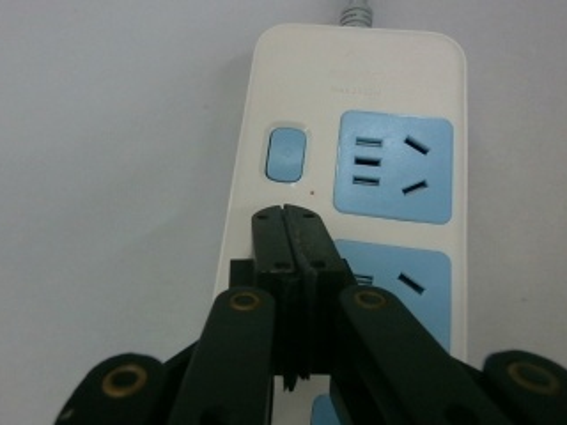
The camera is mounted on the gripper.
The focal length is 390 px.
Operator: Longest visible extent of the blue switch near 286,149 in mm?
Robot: Roughly 18 mm.
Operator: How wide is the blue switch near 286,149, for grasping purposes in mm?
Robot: Roughly 11 mm.
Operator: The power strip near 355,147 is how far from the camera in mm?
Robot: Roughly 119 mm.
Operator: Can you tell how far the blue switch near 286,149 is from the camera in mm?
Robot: Roughly 121 mm.
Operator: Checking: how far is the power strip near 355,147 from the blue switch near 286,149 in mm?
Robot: Roughly 21 mm.
